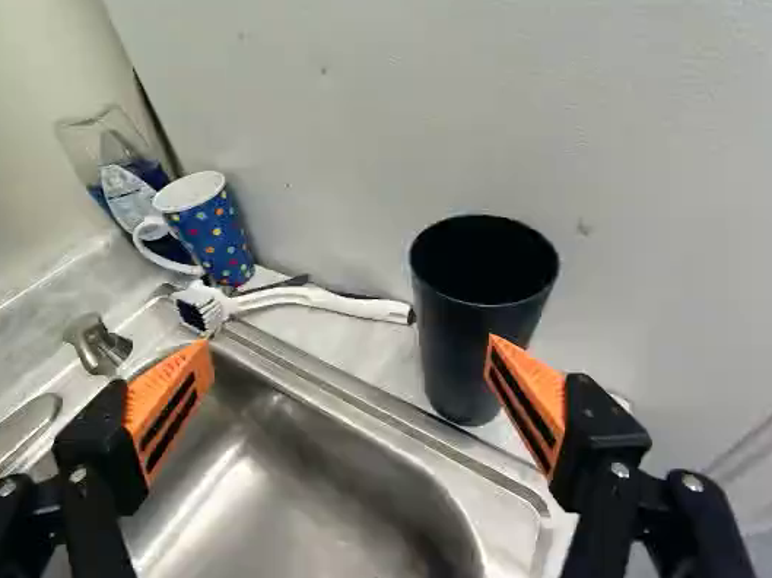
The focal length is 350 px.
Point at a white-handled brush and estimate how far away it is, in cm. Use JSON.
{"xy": [206, 307], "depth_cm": 40.8}
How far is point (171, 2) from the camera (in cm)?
31.7
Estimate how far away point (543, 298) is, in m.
0.193
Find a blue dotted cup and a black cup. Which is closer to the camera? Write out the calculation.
Blue dotted cup: at (196, 207), depth: about 39.2 cm
Black cup: at (485, 270), depth: about 26.4 cm
Depths: 26.4 < 39.2
Answer: black cup
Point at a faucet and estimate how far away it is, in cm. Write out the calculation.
Pixel: (102, 351)
Endpoints: (70, 324), (119, 364)
Apparent size = sqrt((119 - 70)^2 + (364 - 324)^2) = 63 px
Actual size: about 7.0 cm
Depth = focal length * actual size / apparent size = 350 * 7.0 / 63 = 38.9 cm
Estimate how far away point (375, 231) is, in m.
0.351
